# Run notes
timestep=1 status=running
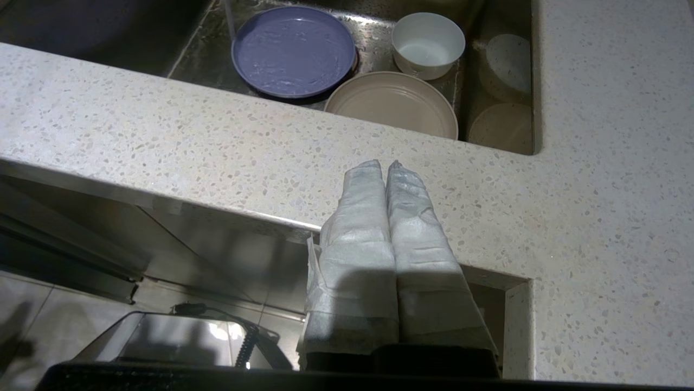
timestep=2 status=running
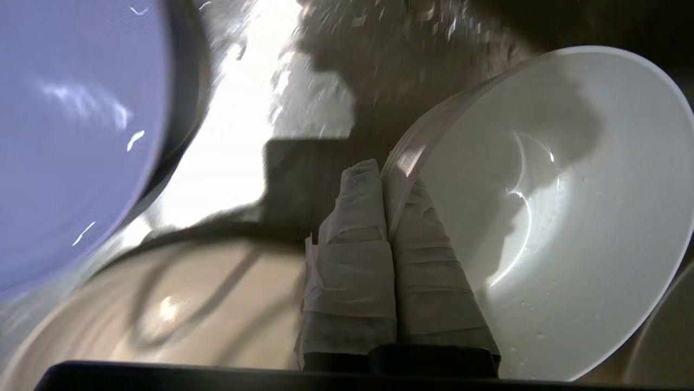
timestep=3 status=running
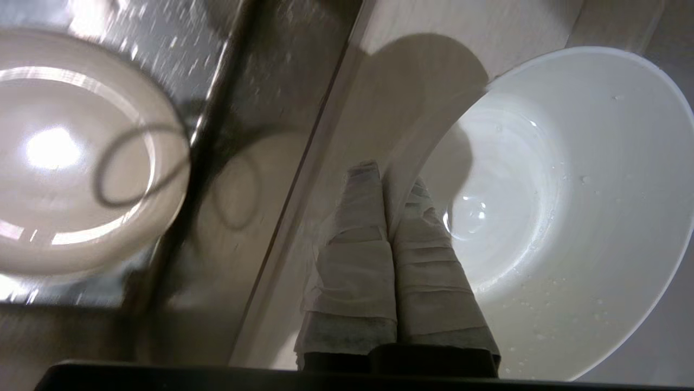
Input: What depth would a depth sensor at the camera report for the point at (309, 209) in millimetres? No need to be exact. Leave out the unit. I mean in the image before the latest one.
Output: 175
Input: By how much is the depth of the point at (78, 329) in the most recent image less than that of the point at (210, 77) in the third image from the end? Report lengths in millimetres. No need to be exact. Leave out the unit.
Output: 241
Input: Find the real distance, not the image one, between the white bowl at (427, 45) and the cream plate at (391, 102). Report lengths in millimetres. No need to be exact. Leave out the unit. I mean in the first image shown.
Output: 143
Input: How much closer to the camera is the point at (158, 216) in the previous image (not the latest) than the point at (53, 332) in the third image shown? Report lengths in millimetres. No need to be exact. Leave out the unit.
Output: 151
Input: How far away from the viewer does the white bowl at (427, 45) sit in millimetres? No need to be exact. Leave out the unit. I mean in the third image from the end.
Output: 600
